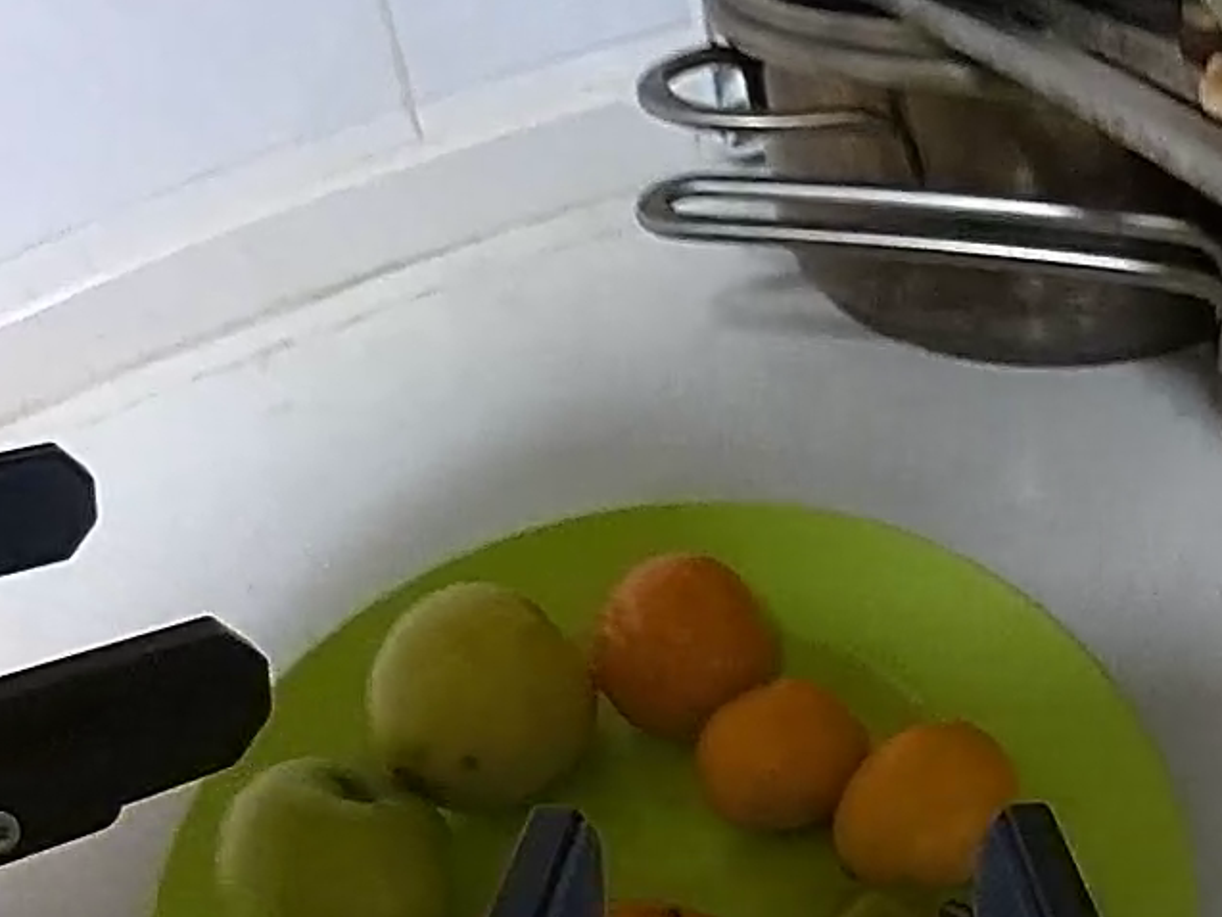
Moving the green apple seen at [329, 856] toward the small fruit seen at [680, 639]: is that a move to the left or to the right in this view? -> right
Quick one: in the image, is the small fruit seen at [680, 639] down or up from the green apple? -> up
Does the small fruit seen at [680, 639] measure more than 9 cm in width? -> no
